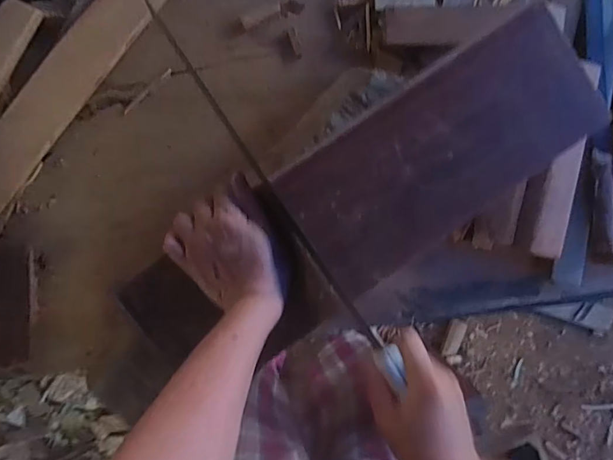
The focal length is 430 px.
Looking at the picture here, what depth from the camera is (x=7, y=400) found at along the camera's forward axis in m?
1.228

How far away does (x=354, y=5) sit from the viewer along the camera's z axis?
48.8cm

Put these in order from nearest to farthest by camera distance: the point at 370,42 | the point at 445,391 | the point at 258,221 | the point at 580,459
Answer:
1. the point at 445,391
2. the point at 258,221
3. the point at 370,42
4. the point at 580,459

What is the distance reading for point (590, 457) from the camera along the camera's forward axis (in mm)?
1177

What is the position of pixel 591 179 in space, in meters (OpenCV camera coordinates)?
(0.323, -0.057, 0.460)

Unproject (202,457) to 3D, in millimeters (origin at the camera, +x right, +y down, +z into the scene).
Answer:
(-59, 131, 252)

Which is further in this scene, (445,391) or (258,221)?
(258,221)

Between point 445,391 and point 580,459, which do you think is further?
point 580,459

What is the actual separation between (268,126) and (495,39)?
0.832ft

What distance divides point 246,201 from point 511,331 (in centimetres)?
107.1

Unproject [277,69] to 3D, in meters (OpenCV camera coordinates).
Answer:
(-0.032, -0.189, 0.499)

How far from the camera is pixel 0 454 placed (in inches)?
47.63

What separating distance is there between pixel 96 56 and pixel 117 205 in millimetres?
166

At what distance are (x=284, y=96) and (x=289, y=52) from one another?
0.053 m

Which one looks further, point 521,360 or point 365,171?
point 521,360

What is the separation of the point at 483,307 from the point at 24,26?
606mm

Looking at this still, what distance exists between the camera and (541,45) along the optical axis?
39.8 cm

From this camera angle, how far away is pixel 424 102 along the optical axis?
39.7 centimetres

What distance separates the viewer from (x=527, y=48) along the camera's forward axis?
39.5 cm

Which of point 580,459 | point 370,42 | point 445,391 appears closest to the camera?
point 445,391

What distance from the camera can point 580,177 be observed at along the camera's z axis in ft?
1.500

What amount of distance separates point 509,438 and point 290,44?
73.0cm

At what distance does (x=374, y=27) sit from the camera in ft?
1.603
